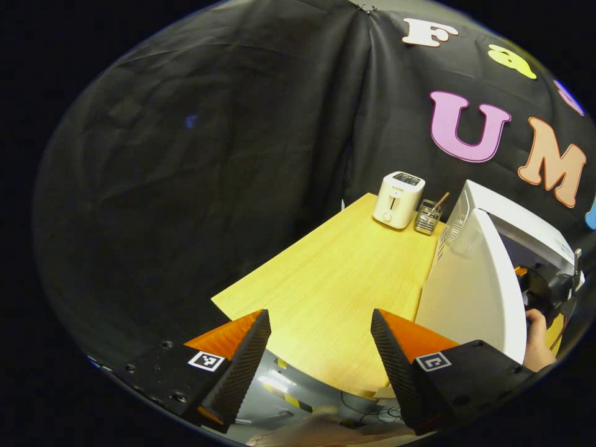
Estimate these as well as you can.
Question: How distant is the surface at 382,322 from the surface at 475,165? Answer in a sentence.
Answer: The 3D distance between the surface at 475,165 and the surface at 382,322 comes to 72.7 centimetres.

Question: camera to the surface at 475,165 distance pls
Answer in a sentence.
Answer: The surface at 475,165 lies at roughly 45.7 centimetres from the camera.

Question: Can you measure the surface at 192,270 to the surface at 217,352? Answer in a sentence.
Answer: The surface at 192,270 and the surface at 217,352 are 47.1 centimetres apart.

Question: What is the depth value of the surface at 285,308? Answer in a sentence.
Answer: The depth of the surface at 285,308 is 31.0 centimetres.

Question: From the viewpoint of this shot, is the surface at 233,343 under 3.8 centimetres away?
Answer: no

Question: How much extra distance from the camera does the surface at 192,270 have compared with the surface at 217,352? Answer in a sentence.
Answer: The distance from the camera to the surface at 192,270 minus the distance to the surface at 217,352 comes out to 39.6 centimetres.

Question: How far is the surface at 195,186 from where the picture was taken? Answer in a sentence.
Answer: The surface at 195,186 sits 40.3 centimetres from the camera.

